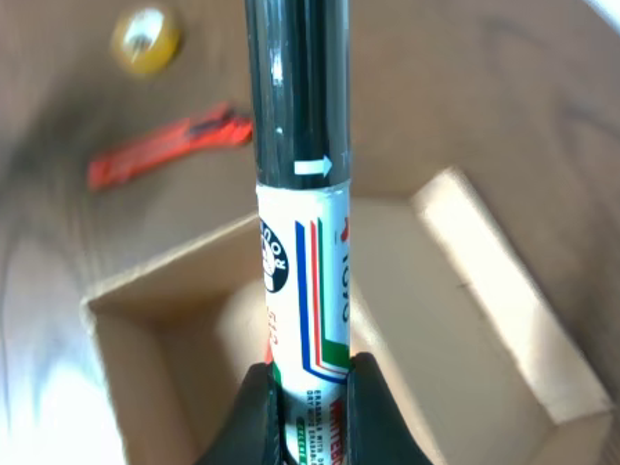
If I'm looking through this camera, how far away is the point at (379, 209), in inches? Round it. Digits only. 13
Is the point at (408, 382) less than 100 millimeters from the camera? No
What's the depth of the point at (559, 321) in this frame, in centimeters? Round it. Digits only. 33
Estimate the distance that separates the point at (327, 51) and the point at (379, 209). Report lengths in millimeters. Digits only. 269
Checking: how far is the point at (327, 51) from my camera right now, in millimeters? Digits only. 63
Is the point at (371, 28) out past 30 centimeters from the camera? Yes
